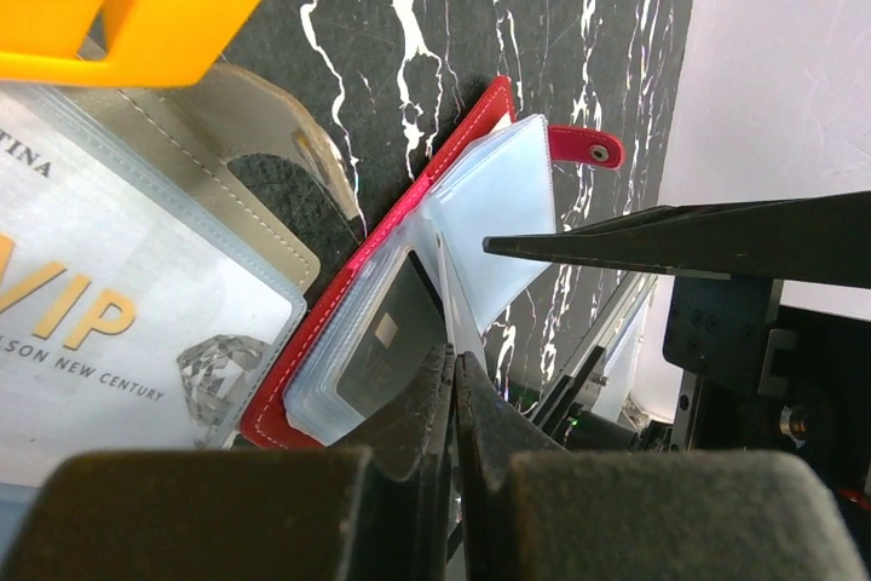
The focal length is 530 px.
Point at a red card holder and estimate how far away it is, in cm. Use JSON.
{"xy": [586, 145], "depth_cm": 21.3}
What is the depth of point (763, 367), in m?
0.160
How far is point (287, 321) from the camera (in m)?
0.134
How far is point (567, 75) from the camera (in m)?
0.270
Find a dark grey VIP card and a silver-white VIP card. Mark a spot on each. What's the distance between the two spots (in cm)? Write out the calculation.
Dark grey VIP card: pixel (404, 329), depth: about 18.5 cm
Silver-white VIP card: pixel (126, 320), depth: about 9.9 cm
Offset in the image plane: about 4.4 cm
Depth offset = 18.5 - 9.9 = 8.6 cm
Straight-line distance = sqrt(offset in the image plane^2 + depth offset^2) = sqrt(4.4^2 + 8.6^2) = 9.7 cm
